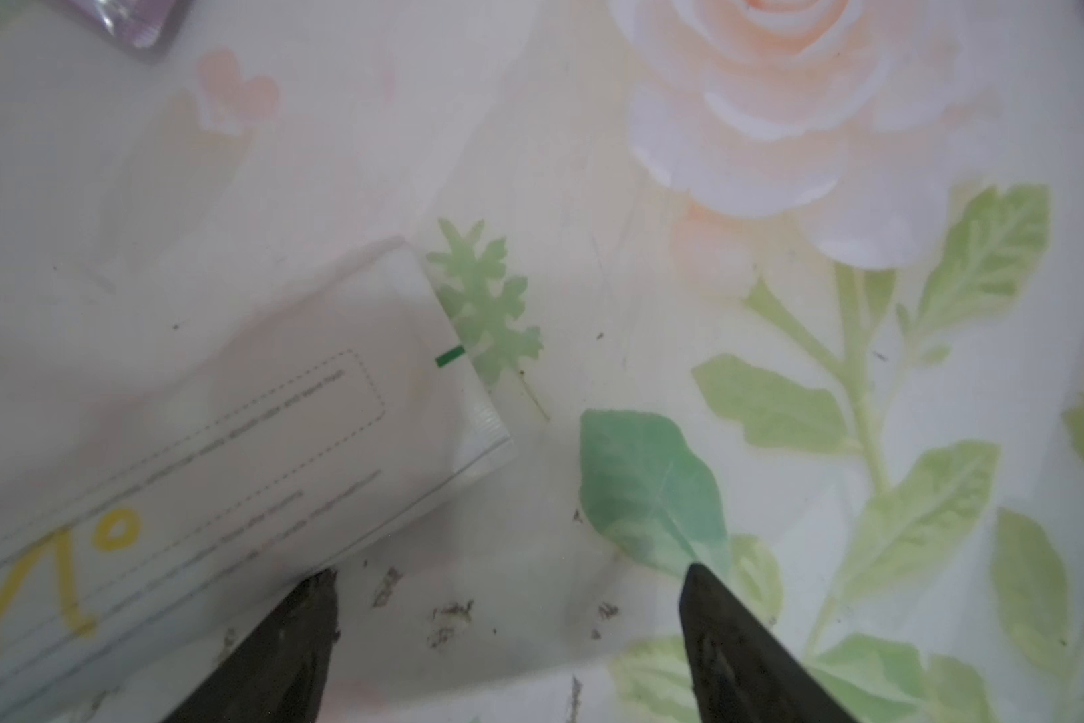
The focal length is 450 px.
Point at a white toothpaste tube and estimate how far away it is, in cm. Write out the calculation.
Pixel: (197, 453)
Edges: (109, 438), (223, 621)
Span in pixels = sqrt((223 - 109)^2 + (621 - 438)^2) = 216 px
Real span ≈ 4.1 cm
Distance = focal length * real span / span in pixels = 450 * 4.1 / 216 = 8.5 cm
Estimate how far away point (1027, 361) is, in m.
0.12
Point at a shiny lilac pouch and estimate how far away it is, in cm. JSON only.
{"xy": [115, 2], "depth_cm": 8.6}
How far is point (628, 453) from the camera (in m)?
0.10
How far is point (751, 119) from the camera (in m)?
0.11
